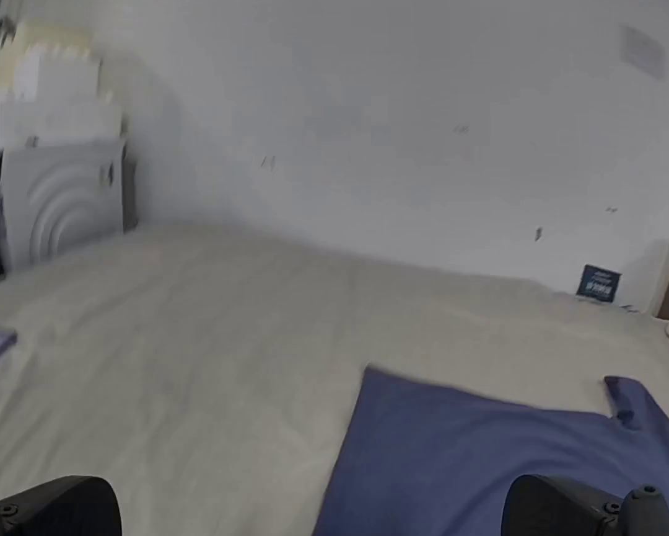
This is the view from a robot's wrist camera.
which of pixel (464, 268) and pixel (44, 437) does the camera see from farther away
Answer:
Pixel (464, 268)
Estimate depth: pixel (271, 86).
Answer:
Approx. 1.129 meters
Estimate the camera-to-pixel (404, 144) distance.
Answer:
Approx. 1.104 meters
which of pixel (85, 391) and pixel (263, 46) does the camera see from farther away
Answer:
Pixel (263, 46)
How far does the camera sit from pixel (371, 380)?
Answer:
Approx. 0.496 meters
